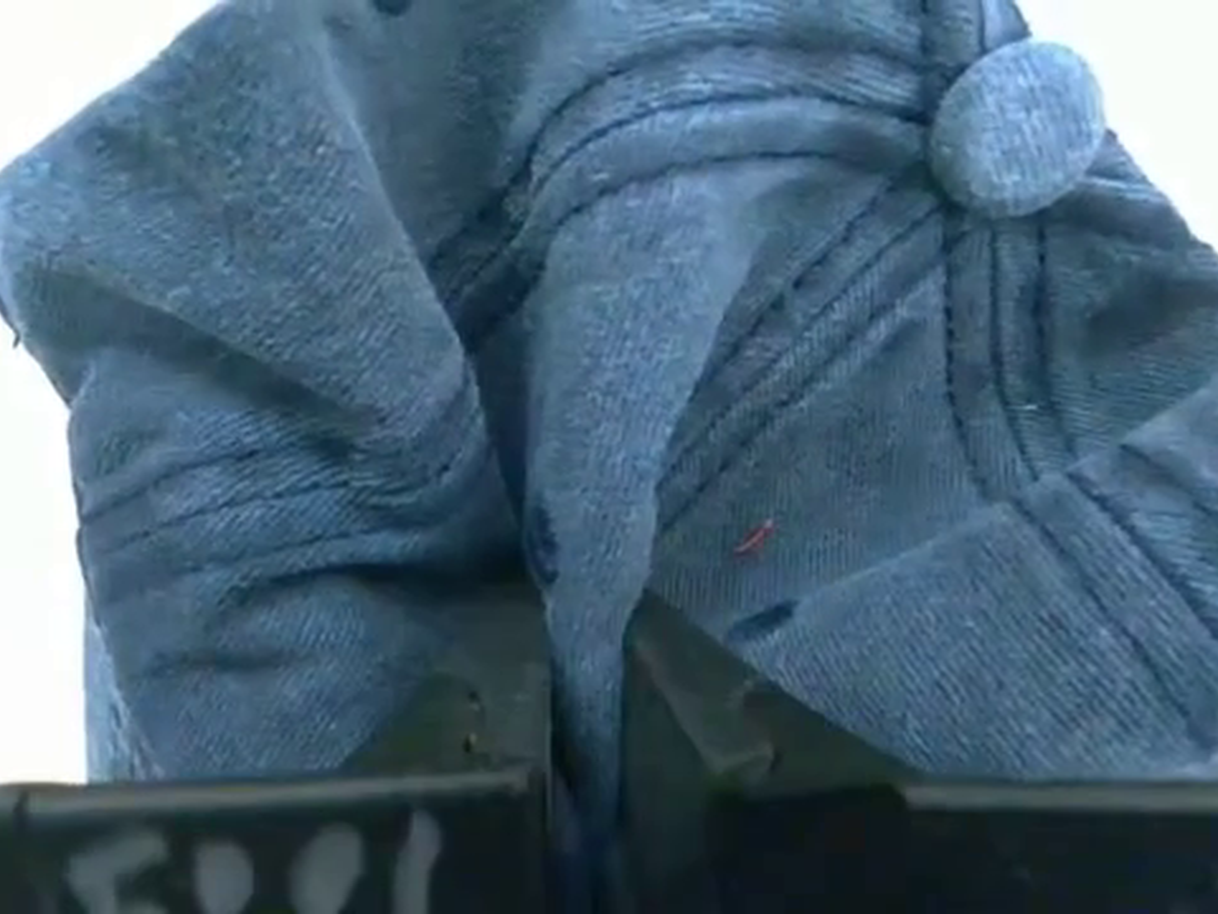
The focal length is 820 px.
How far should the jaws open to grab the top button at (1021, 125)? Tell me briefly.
Looks like 2.3 cm.
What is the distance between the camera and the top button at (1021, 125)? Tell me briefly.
Around 10.4 cm.
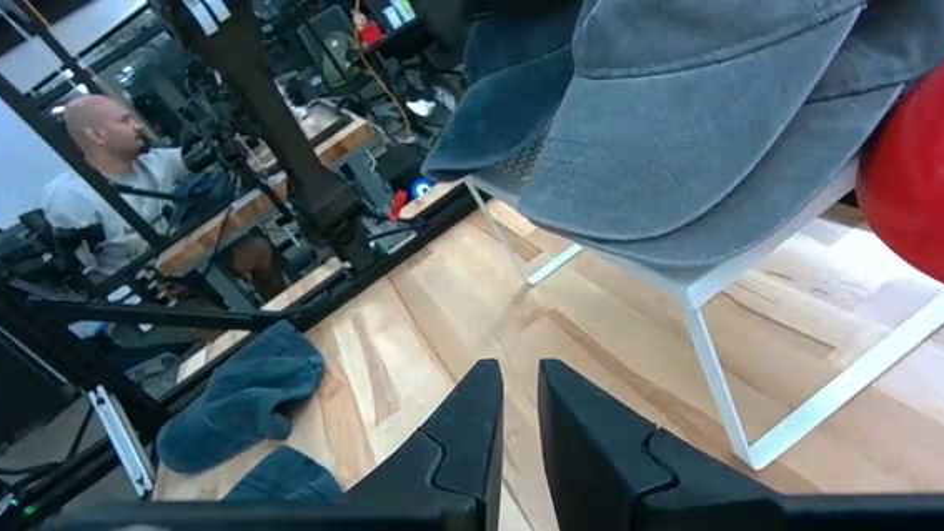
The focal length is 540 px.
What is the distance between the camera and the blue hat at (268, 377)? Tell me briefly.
Around 65.2 cm.
